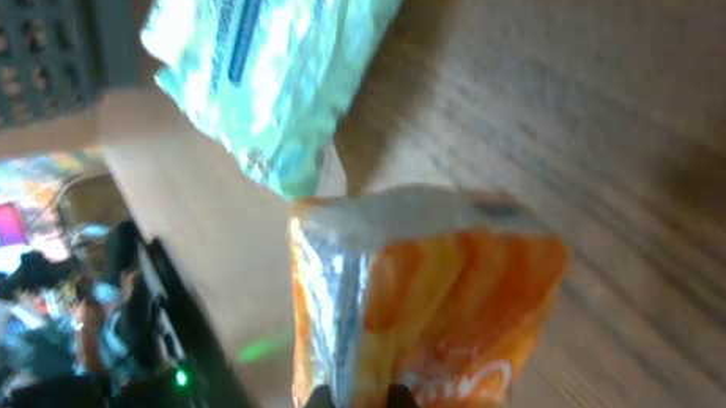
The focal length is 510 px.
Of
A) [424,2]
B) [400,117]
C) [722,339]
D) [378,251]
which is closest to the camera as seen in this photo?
[378,251]

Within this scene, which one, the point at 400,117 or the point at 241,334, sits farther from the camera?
the point at 241,334

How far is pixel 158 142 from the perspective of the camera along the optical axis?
0.469 meters

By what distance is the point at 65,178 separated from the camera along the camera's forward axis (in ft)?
7.877

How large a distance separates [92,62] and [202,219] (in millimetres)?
174

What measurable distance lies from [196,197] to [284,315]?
5.92 inches

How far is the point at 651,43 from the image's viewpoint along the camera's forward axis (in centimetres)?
9.9

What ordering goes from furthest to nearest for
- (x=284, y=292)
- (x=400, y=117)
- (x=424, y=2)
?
(x=284, y=292), (x=400, y=117), (x=424, y=2)

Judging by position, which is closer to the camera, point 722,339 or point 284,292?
point 722,339

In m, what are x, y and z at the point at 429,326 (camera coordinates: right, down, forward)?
(0.011, 0.022, 0.089)

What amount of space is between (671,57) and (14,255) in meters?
2.817

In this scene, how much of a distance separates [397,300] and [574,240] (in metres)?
0.062

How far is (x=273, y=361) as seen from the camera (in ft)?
1.122

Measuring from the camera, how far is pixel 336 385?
0.265 ft

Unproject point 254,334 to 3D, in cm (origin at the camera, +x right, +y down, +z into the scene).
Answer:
(-7.8, 9.4, 36.2)

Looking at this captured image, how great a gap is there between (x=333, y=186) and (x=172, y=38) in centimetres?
9.6

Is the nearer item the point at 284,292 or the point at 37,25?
the point at 284,292

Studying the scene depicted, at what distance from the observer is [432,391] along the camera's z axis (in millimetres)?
95

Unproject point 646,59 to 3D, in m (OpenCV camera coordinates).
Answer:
(0.055, -0.028, 0.100)

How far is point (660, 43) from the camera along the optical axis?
9.8 centimetres

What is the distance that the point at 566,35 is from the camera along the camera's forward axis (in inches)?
4.45

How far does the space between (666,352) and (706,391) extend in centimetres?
1.0

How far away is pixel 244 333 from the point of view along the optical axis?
38.0 cm
